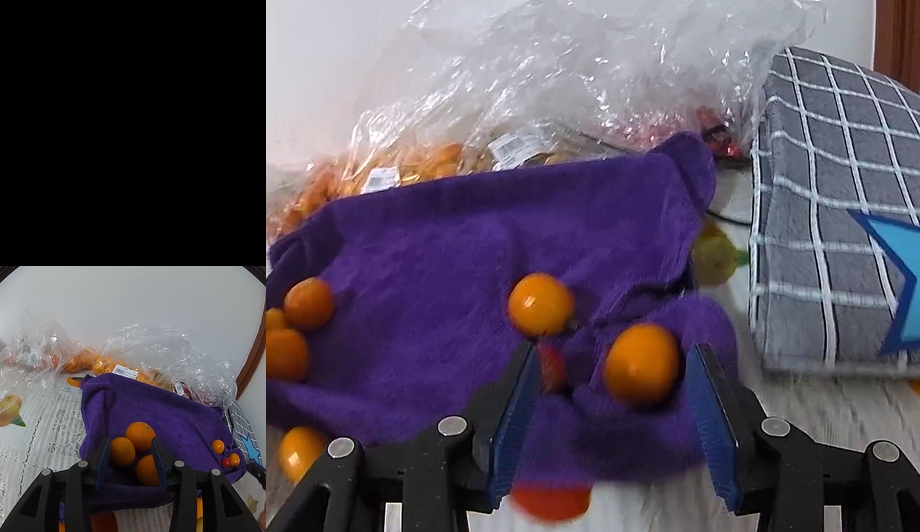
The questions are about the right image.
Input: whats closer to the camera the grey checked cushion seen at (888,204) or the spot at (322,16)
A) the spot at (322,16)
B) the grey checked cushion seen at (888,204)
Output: B
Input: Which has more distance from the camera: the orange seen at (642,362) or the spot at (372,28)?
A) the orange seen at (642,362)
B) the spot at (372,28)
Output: B
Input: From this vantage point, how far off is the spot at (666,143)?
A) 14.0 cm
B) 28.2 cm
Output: B
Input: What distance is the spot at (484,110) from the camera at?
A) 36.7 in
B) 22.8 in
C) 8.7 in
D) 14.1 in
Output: D
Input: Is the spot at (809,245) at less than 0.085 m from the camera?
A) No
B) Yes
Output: A
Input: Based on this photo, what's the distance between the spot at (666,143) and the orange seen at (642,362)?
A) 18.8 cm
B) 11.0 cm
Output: A
